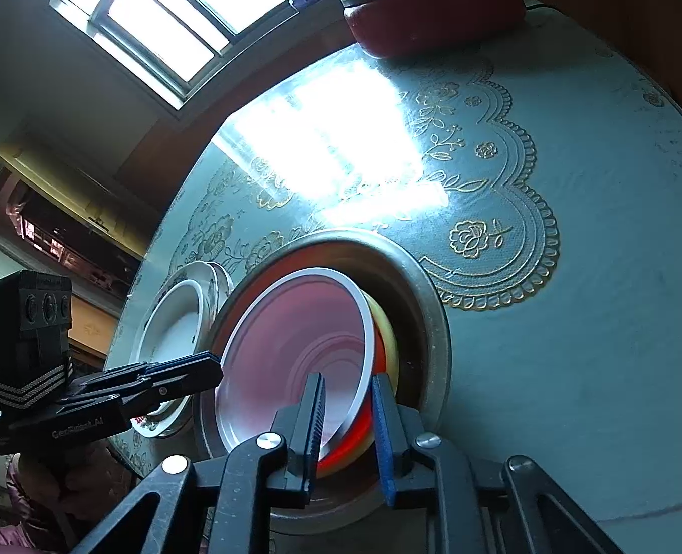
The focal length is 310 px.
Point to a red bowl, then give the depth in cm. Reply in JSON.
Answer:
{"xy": [348, 451], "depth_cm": 11.3}

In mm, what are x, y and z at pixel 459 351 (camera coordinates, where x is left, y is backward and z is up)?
(-71, -171, -44)

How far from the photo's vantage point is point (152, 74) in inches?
54.84

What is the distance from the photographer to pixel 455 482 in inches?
2.25

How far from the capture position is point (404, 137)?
305 millimetres

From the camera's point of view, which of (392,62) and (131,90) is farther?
(131,90)

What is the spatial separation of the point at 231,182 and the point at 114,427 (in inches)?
18.56

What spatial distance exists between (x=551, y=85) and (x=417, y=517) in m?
0.412

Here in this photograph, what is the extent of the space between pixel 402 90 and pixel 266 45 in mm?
1279

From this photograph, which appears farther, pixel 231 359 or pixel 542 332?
pixel 231 359

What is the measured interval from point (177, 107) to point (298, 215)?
1872 mm

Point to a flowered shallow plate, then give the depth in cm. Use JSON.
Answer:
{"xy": [173, 316], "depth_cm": 33.1}

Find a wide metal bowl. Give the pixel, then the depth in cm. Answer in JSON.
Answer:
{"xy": [434, 311], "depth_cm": 13.2}

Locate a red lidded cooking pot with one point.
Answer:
[434, 10]

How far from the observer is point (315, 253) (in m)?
0.198

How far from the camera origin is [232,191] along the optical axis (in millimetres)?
487

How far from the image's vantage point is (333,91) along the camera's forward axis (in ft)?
1.643

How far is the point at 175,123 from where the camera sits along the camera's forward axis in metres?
1.642

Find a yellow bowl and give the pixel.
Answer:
(391, 336)

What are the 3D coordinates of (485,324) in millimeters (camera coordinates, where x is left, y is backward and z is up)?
(-87, -170, -27)

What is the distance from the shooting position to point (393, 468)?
69 millimetres

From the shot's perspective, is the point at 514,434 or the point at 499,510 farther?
the point at 514,434
